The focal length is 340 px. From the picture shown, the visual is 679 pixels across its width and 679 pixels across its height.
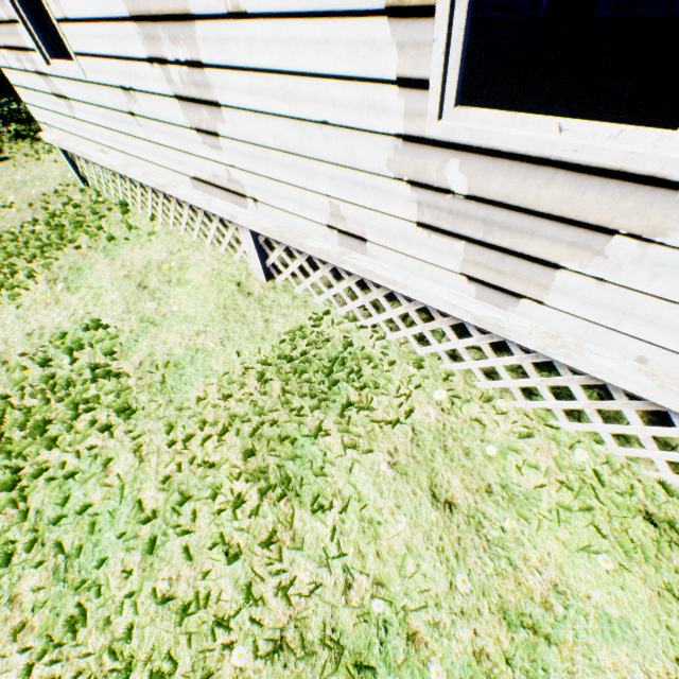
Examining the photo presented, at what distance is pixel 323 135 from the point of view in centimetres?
209

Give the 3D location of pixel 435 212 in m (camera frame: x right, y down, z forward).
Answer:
(0.55, -0.72, 1.93)

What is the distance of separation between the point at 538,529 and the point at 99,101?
222 inches

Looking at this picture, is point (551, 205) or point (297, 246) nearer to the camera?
point (551, 205)

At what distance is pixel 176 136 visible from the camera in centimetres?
317

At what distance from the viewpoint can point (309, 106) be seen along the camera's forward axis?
79.7 inches

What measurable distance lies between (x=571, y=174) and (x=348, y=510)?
2201mm

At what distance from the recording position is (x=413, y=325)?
3316 millimetres

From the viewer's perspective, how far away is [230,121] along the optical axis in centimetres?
255

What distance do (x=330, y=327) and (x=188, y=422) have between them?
60.3 inches

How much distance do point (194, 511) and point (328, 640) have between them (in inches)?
44.7

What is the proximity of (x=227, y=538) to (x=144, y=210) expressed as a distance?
5.33 m

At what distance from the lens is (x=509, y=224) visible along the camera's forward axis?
1706mm

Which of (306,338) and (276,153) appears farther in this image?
(306,338)

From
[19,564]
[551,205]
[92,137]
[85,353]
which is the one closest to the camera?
[551,205]

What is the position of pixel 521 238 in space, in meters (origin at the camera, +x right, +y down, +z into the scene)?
(0.92, -0.51, 1.71)

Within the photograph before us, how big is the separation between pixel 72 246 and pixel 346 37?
503cm

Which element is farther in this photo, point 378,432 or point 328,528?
point 378,432

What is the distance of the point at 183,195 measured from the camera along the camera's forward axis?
3.62 meters

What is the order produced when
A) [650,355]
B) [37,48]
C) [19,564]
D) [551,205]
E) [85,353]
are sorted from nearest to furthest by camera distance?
[551,205] < [650,355] < [19,564] < [85,353] < [37,48]

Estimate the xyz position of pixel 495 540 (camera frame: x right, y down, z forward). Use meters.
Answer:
(0.97, 1.24, 2.10)

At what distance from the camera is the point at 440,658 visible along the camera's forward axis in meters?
1.81

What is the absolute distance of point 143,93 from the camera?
10.1 feet
